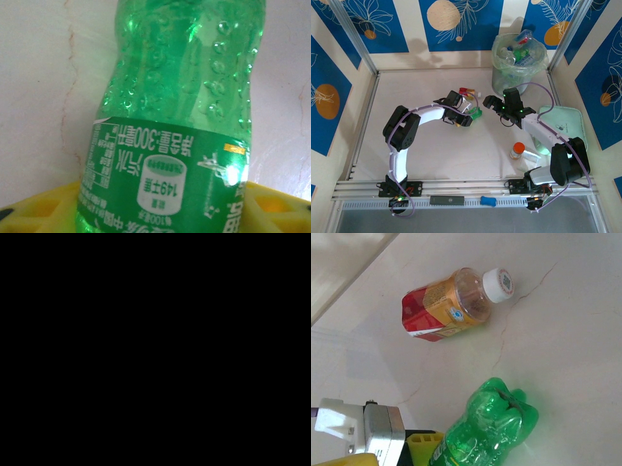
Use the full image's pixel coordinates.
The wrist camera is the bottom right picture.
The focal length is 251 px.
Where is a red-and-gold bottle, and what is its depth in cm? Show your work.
Position in the image: (446, 304)
Edges: (447, 279), (469, 327)
Span in pixels = sqrt((469 - 447)**2 + (327 - 279)**2) = 53 px
Physical span ~ 5.1 cm
Distance from the camera = focal length * physical span / span in pixels = 251 * 5.1 / 53 = 24.2 cm
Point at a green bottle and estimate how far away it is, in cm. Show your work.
Position in the image: (484, 441)
Edges: (454, 423), (505, 458)
Span in pixels = sqrt((505 - 454)**2 + (458 - 423)**2) = 62 px
Physical span ~ 5.3 cm
Distance from the camera = focal length * physical span / span in pixels = 251 * 5.3 / 62 = 21.5 cm
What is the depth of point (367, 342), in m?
0.455
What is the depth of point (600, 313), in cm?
20.9
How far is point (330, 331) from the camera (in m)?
0.571
